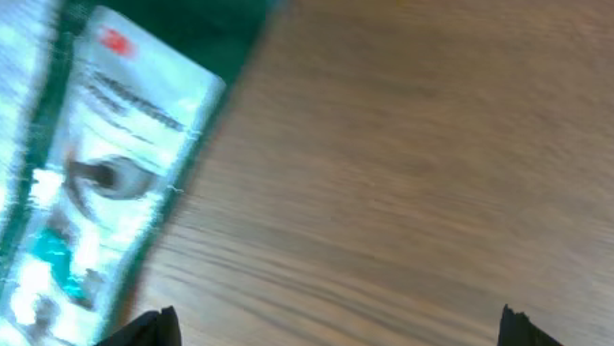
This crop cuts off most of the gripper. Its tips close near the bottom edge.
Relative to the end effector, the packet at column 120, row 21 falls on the left.
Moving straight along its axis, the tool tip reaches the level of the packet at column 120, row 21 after thirteen centimetres.
